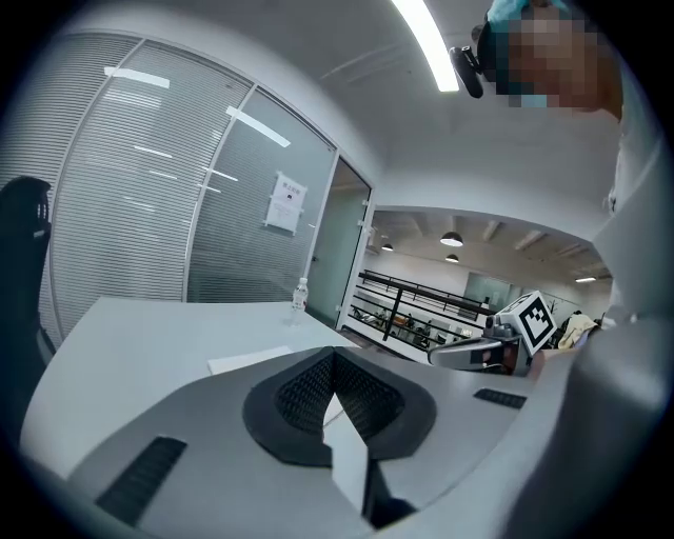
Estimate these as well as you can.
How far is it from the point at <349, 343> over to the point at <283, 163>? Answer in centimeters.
146.8 centimetres
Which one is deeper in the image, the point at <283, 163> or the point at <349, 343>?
The point at <283, 163>
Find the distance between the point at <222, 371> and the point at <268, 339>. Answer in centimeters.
22.8 centimetres
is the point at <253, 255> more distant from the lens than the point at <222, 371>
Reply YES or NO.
YES
